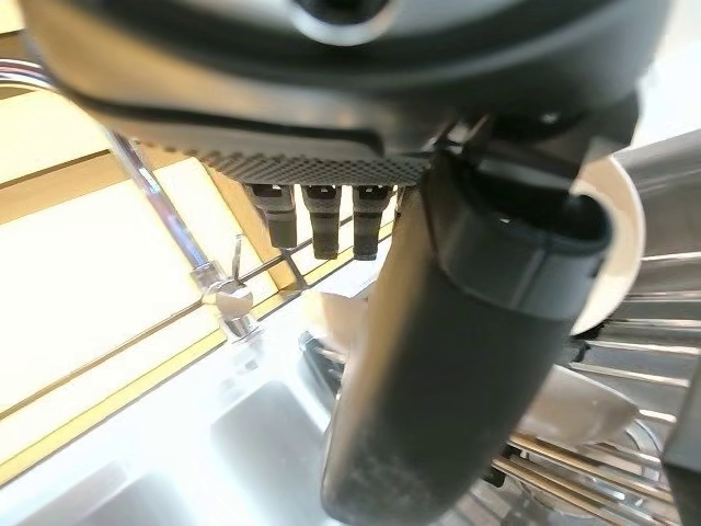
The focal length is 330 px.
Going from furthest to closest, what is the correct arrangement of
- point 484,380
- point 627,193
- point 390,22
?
1. point 627,193
2. point 484,380
3. point 390,22

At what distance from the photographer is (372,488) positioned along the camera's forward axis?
80 mm

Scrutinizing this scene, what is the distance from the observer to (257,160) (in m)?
0.069

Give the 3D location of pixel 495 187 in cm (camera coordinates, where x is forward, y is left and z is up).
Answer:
(5.1, -2.0, 1.3)

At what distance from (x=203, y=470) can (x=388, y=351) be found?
0.391 m

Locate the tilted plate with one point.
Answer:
(579, 406)

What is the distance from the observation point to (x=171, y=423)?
347 mm

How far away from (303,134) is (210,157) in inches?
0.93

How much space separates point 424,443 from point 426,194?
0.049 metres

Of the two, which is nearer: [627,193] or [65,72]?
[65,72]

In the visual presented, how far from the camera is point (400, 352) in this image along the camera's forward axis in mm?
61

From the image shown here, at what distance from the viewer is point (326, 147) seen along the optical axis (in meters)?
0.061

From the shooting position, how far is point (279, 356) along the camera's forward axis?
39.6 cm

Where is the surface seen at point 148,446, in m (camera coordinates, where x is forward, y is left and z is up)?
(0.336, 0.218, -0.170)

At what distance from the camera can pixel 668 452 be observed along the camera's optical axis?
0.106 m

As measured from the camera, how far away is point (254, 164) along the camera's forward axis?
2.84 inches

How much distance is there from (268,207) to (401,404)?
103 millimetres

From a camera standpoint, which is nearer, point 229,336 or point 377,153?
point 377,153
